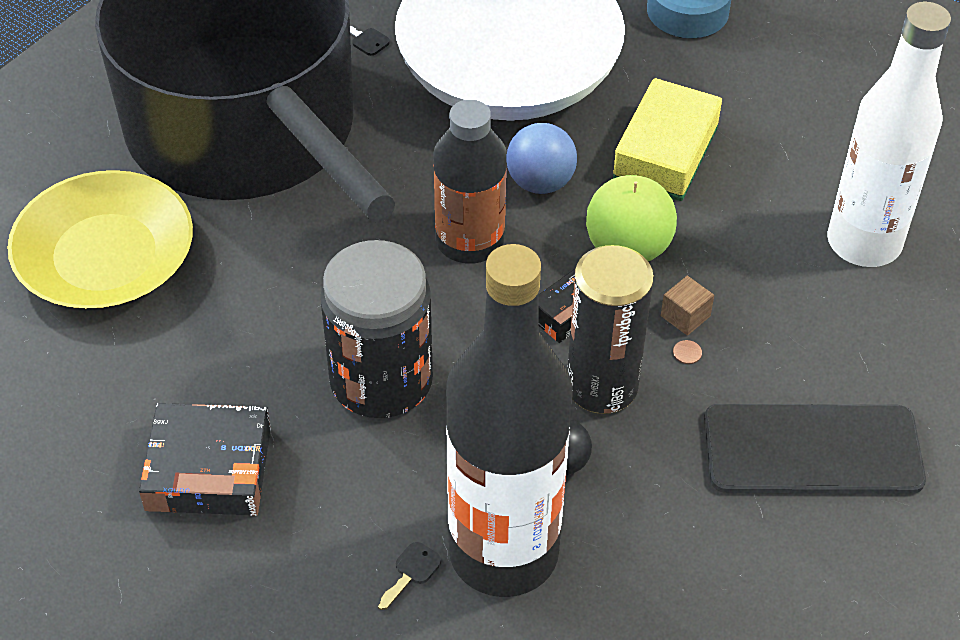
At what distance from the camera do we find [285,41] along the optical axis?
145.1cm

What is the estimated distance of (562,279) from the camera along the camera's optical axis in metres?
1.26

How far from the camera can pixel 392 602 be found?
1.11 meters

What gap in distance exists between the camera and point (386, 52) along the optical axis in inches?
57.05

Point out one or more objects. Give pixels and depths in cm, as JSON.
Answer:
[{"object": "bottle", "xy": [507, 438], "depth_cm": 96.9}, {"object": "phone", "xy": [813, 448], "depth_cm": 118.3}]

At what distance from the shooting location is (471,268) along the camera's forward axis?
1.30m

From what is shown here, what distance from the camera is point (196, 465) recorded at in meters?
1.15

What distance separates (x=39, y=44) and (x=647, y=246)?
580mm

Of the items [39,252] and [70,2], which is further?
[70,2]

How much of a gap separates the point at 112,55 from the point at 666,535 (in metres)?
0.60

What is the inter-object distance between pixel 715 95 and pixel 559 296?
0.922ft

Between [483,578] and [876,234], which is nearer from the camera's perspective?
[483,578]

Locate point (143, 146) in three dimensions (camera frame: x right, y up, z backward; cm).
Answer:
(-26.9, 13.9, -132.6)

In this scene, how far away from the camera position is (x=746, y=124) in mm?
1396

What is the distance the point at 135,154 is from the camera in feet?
4.44

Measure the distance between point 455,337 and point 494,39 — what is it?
1.081 ft

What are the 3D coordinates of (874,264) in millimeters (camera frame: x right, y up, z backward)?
(309, 43, -1297)

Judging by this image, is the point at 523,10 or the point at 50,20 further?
the point at 50,20
